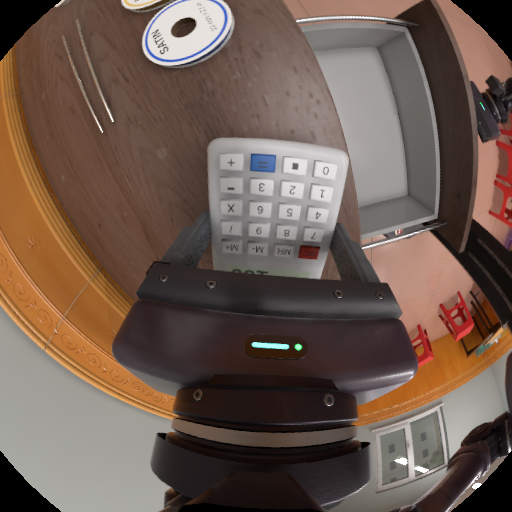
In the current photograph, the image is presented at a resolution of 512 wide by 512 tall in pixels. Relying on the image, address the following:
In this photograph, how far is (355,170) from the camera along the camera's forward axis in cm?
36.1

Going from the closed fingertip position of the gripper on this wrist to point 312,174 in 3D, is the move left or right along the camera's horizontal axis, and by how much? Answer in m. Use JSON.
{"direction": "right", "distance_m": 0.025}

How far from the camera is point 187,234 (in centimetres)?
12.4

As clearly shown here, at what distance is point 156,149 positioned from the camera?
16.6 centimetres

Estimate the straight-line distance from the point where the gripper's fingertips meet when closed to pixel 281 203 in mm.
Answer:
30

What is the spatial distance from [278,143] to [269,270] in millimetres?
105

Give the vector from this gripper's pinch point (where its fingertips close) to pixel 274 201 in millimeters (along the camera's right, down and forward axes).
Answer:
(0, -14, -26)

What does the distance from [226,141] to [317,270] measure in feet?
0.42

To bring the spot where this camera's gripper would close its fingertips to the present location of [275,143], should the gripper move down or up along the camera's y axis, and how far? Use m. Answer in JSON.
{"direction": "up", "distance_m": 0.048}

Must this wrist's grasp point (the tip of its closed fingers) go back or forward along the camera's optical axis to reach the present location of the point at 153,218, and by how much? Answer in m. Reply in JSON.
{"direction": "forward", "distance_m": 0.057}

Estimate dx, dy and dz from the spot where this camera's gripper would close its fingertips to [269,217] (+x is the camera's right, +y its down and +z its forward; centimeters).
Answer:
(-0.4, -0.3, -2.1)

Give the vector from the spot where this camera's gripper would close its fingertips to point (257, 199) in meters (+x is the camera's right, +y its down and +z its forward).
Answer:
(-0.013, -0.015, -0.026)

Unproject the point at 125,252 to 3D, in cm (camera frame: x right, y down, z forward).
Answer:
(-20.5, -0.5, 25.7)

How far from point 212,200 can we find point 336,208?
0.09m

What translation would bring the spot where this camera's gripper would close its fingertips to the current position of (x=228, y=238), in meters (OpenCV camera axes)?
(-0.036, 0.011, -0.006)

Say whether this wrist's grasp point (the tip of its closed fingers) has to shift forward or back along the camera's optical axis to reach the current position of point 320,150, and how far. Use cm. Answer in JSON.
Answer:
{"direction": "back", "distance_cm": 4.9}

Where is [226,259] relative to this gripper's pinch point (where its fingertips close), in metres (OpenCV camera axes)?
(-0.039, 0.029, 0.006)

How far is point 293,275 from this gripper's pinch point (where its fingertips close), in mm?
49

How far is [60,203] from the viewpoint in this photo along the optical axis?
20.4cm

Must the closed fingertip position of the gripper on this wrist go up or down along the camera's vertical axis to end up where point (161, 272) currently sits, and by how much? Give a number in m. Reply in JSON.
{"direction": "down", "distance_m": 0.033}
